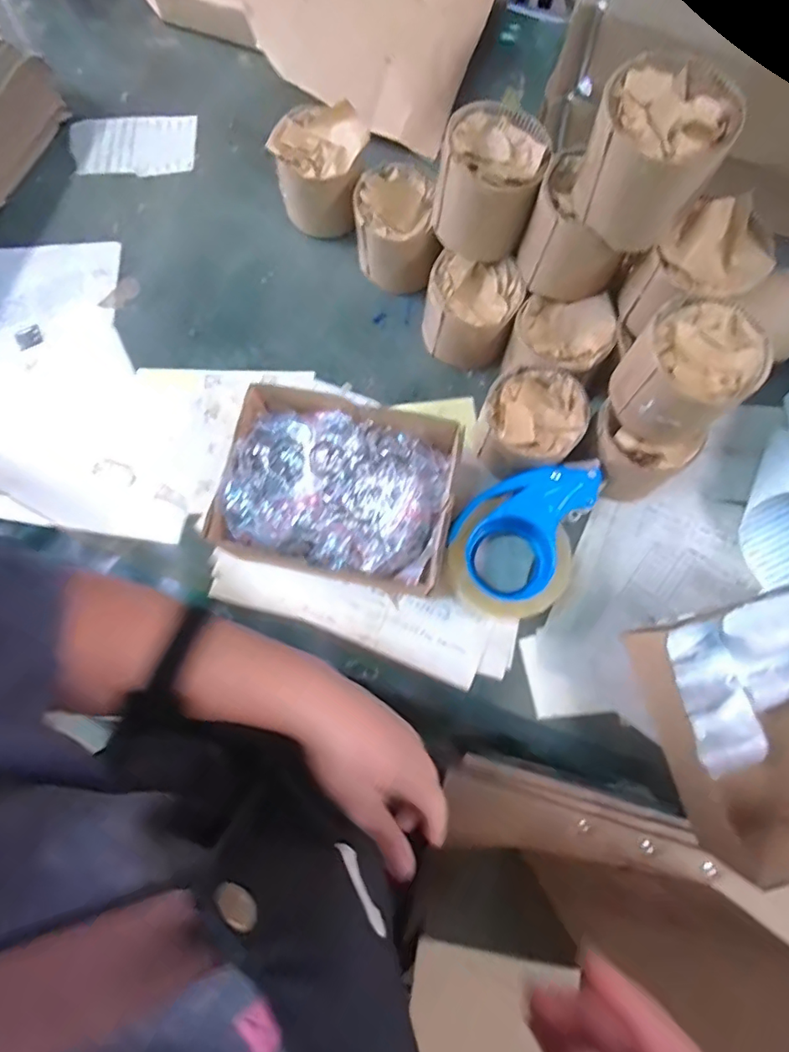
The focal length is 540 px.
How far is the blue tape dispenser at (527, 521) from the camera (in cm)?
51.1
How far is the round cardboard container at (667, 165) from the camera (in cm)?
40.2
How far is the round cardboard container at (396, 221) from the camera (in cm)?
57.2
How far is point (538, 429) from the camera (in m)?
0.485
